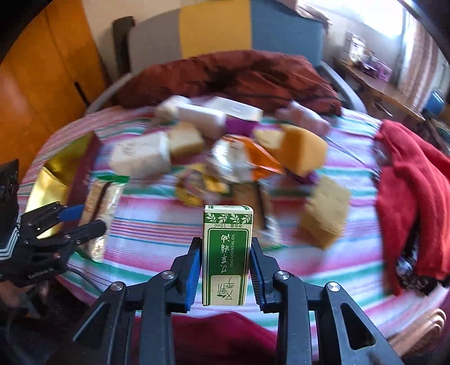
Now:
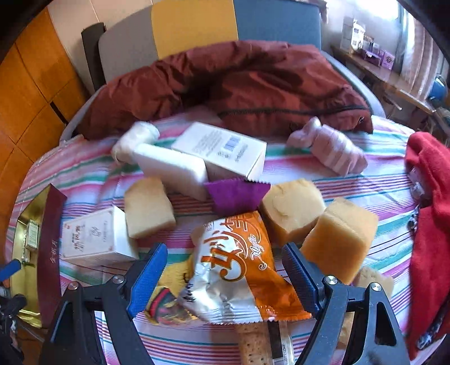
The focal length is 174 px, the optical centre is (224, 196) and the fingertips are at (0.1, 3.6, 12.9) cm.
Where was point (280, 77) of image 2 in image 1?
[273, 75]
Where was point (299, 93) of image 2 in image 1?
[286, 87]
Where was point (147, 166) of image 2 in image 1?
[185, 115]
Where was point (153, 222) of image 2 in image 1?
[188, 142]
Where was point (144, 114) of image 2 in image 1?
[178, 92]
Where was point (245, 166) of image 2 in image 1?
[247, 117]
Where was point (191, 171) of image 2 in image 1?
[215, 116]
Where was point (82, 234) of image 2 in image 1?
[133, 147]
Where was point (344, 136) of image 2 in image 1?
[315, 113]
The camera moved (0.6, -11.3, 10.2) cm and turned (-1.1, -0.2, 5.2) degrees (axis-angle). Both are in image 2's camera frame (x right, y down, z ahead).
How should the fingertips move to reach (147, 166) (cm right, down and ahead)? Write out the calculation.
Match in image 1: (185, 115)
Lens distortion: too large to triangulate
Depth by eye ≈ 18.7 cm
Right of the camera ≈ -9.0 cm
Down from the camera ≈ -3.6 cm
From the fingertips = (right, down, depth) − fingertips = (-9.0, -3.6, 18.7) − (0.1, 3.6, 12.9) = (-9.1, -7.2, 5.8) cm
Would the fingertips close on that exact spot? no
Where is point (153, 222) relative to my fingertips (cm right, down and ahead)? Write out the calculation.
Match in image 1: (188, 142)
Lens distortion: too large to triangulate
Depth by eye ≈ 16.0 cm
Right of the camera ≈ -7.0 cm
Down from the camera ≈ 2.5 cm
From the fingertips = (right, down, depth) − fingertips = (-7.0, 2.5, 16.0) − (0.1, 3.6, 12.9) = (-7.1, -1.1, 3.1) cm
Would the fingertips close on that exact spot? no
